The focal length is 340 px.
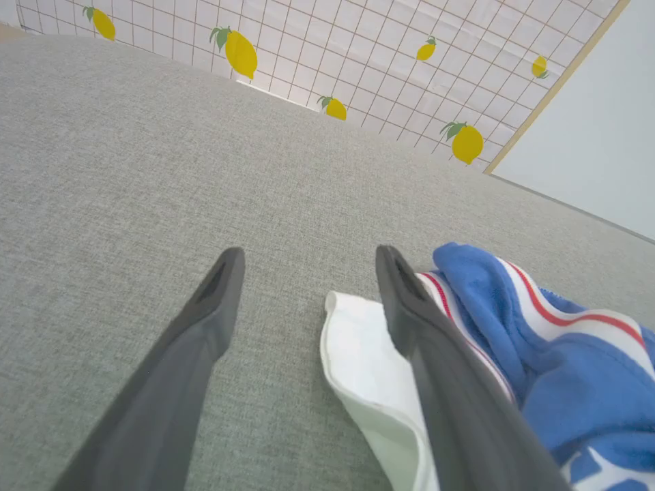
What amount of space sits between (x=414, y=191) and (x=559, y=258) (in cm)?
13.1

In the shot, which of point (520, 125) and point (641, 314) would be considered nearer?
point (641, 314)

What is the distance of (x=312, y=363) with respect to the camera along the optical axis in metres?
0.145

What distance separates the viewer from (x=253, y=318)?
0.488 feet

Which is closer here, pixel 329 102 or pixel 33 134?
pixel 33 134

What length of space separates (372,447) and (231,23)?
0.831 metres

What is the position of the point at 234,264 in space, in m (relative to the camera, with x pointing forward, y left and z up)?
(0.096, 0.027, -0.006)

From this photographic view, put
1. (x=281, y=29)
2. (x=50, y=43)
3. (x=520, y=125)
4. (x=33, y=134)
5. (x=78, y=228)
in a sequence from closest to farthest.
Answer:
1. (x=78, y=228)
2. (x=33, y=134)
3. (x=50, y=43)
4. (x=281, y=29)
5. (x=520, y=125)

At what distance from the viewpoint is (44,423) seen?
9.9 centimetres

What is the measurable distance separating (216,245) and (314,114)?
21.2cm

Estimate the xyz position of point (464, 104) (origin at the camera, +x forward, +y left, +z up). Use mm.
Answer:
(777, -317, 327)

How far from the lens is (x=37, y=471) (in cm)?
9.1

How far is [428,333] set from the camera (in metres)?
0.075

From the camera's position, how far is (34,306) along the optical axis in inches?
4.65

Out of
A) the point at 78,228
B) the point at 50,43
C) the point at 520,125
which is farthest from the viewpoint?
the point at 520,125

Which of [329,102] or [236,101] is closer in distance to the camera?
[236,101]

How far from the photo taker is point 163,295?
0.140 metres

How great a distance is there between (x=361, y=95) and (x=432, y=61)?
16.6cm

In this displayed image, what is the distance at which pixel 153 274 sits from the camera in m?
0.144

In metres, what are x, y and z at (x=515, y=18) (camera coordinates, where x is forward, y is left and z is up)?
(0.652, -0.371, 0.448)

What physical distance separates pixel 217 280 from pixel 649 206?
1.503 meters

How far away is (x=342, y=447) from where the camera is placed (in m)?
0.129

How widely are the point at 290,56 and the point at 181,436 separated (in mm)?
820
